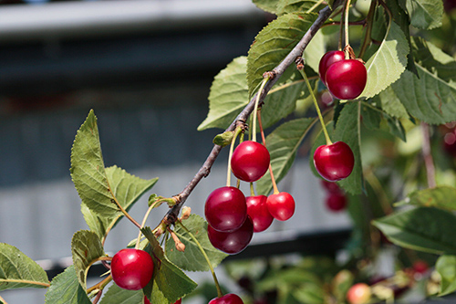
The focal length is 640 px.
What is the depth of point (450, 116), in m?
0.36
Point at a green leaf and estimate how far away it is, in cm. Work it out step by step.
Position in the image: (91, 170)
Opposite edges: (88, 113), (100, 215)
Apparent span = √((100 − 88)² + (215 − 113)²) = 103 px
Physical span ≈ 4.5 cm
Depth = focal length × physical span / apparent span = 640 × 4.5 / 103 = 28.0 cm
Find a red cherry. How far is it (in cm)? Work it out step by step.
Position in the image: (225, 209)
Opposite edges: (220, 230), (231, 187)
Apparent span = √((231 − 220)² + (230 − 187)²) = 44 px
Physical span ≈ 1.9 cm
Depth = focal length × physical span / apparent span = 640 × 1.9 / 44 = 27.6 cm
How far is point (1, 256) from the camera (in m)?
0.29
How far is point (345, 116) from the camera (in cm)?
37.0
